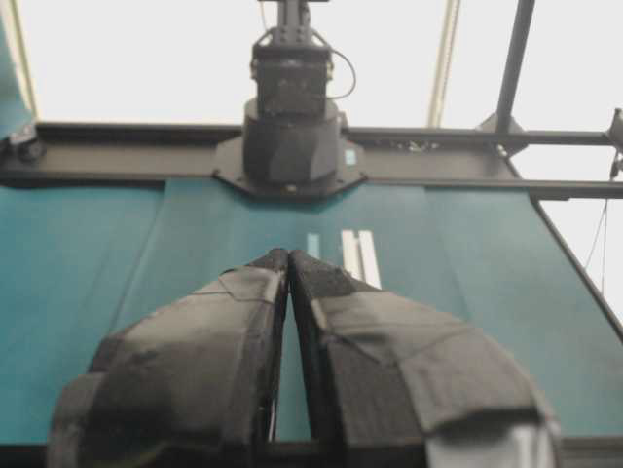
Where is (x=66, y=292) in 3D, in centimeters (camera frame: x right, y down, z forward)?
(-20.1, 5.3, 53.5)

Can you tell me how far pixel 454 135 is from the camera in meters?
0.846

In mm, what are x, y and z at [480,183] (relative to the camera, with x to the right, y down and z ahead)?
(218, -56, 743)

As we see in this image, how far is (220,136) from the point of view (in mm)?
830

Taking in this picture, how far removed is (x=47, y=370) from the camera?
450 mm

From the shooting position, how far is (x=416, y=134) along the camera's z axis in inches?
33.26

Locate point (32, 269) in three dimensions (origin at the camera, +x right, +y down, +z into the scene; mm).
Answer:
(-244, 36, 567)

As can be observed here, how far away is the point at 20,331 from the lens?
1.602ft

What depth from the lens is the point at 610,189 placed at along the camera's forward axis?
0.751m

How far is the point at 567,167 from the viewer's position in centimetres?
90.1

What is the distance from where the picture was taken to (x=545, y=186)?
2.458 feet

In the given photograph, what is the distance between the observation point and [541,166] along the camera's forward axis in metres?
0.899
